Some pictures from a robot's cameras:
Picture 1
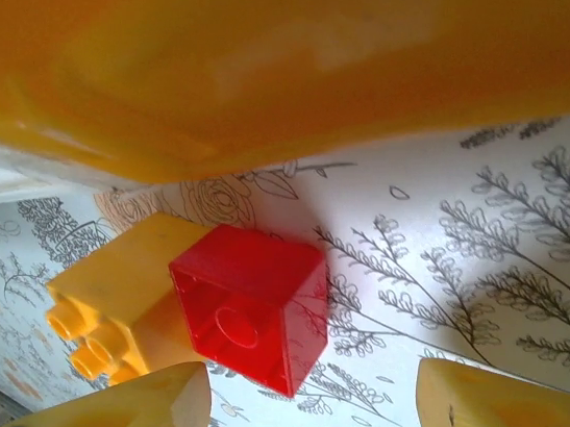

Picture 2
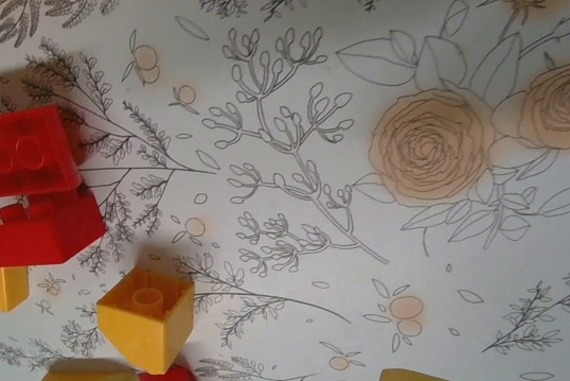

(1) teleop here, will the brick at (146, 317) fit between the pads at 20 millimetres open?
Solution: no
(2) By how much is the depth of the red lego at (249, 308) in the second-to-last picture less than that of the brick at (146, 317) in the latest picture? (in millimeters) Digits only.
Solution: 76
